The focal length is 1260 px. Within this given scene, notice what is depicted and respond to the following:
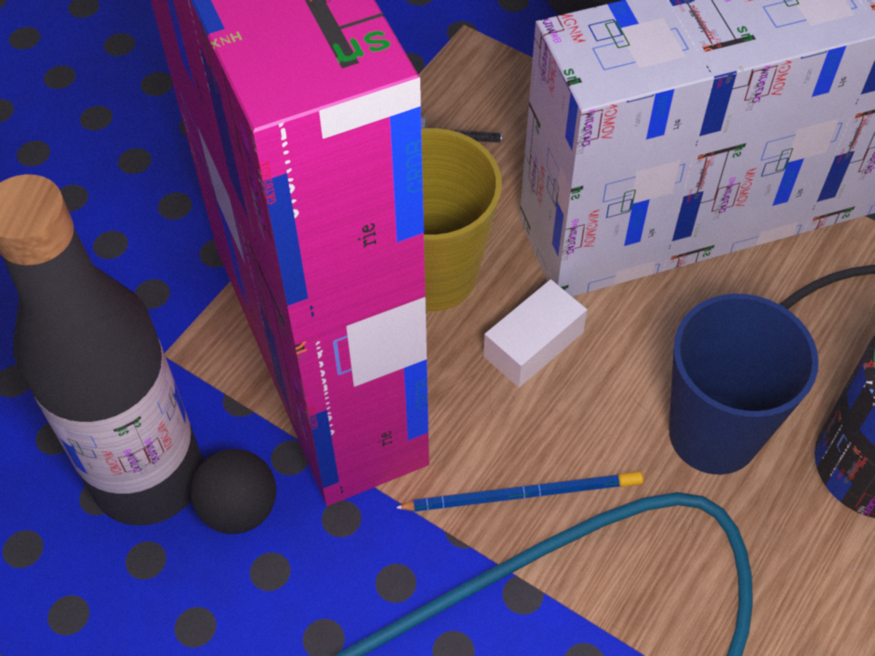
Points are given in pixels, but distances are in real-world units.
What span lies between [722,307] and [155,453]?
28.4 cm

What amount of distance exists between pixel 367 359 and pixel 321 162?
14.0cm

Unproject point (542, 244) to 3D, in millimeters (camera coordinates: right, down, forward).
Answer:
(60, -47, 714)

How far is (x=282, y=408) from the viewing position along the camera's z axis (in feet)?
2.245

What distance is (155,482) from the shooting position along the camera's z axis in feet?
2.021

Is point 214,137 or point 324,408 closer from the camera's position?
point 214,137

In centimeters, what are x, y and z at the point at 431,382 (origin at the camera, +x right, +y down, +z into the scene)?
(-0.3, 3.0, 69.3)

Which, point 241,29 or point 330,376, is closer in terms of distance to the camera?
point 241,29

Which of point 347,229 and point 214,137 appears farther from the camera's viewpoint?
point 214,137

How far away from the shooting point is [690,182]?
66.1 centimetres

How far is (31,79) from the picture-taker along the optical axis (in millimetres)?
814

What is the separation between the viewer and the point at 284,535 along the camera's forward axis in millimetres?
647

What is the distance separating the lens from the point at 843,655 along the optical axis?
611 millimetres

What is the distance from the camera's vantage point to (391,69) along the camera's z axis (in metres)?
0.417

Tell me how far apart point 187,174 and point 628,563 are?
35.5 centimetres

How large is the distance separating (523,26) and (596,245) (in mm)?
220

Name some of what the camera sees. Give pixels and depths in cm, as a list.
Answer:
- block [534,333]: 68.1 cm
- ball [233,491]: 61.5 cm

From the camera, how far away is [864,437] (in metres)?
0.597
